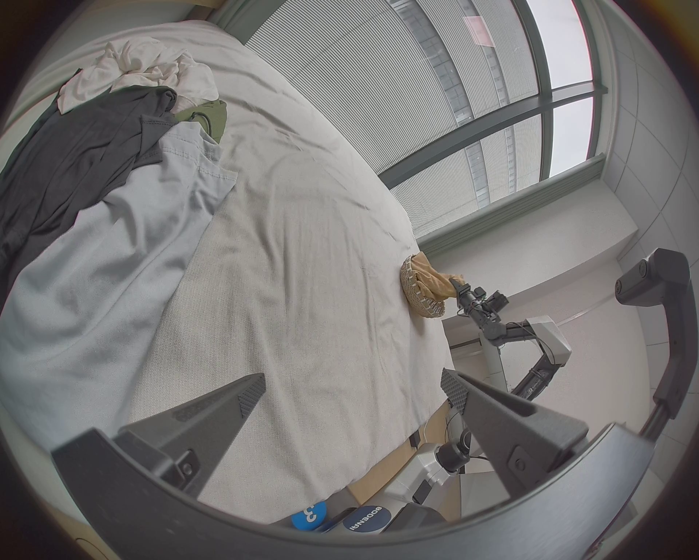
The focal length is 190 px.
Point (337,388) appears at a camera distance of 282 millimeters.
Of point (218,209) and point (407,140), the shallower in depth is point (218,209).
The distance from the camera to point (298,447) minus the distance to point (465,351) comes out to -1971 millimeters.
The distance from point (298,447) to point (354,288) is 324 millimeters.
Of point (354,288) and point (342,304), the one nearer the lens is point (342,304).
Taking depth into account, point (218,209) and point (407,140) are 1488 millimeters apart.
